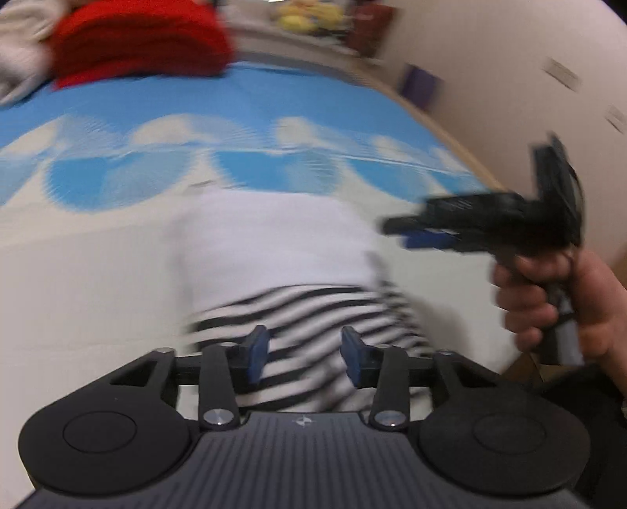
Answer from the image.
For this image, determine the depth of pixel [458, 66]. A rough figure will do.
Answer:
112 cm
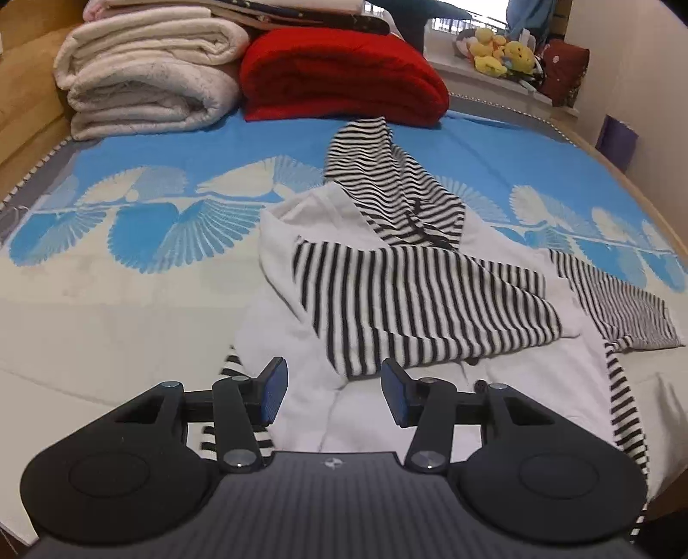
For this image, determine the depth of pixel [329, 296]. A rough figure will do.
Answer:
37 cm
